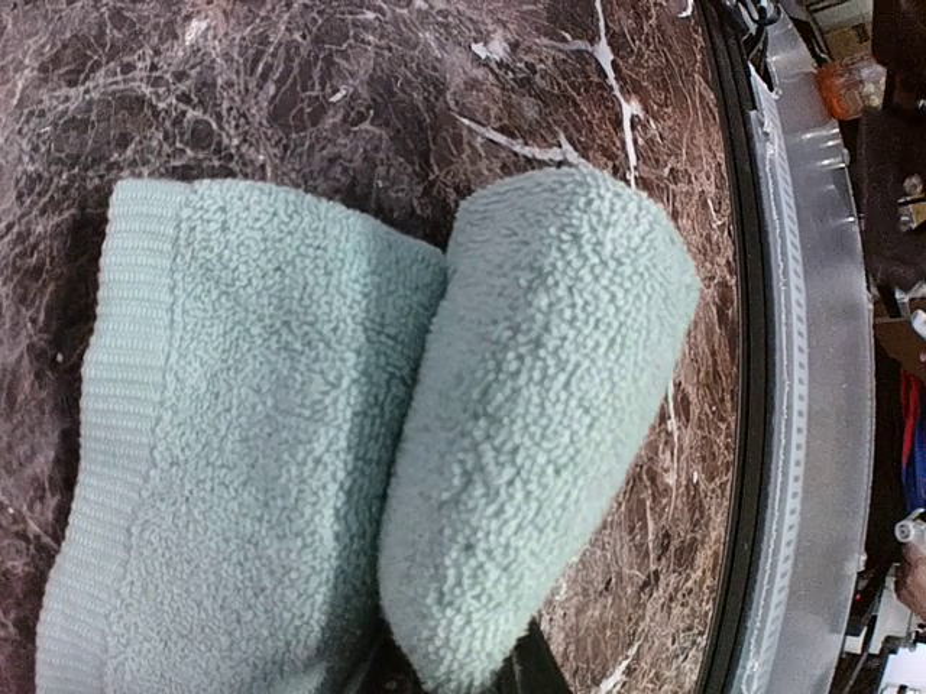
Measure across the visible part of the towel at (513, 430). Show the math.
True size ≈ 3.4 cm
Opposite edges: (412, 406), (631, 460)
Apparent size = √((631 - 412)² + (460 - 406)²) = 226 px
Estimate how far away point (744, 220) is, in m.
0.249
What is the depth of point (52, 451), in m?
0.072
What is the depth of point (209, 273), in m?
0.073
